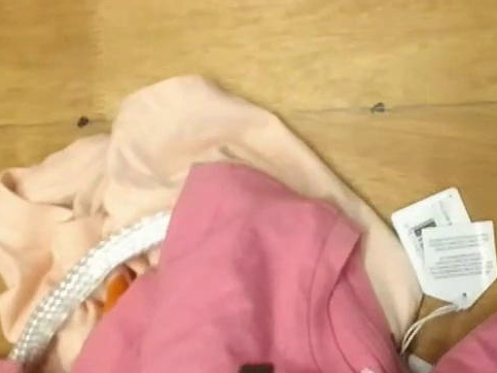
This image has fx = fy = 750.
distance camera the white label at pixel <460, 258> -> Looks like 34.4cm.
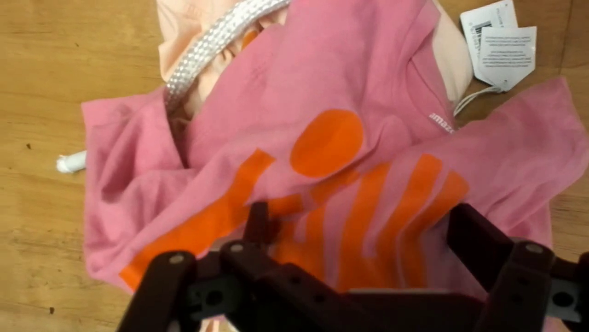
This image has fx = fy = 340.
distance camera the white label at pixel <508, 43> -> Looks like 20.8cm.
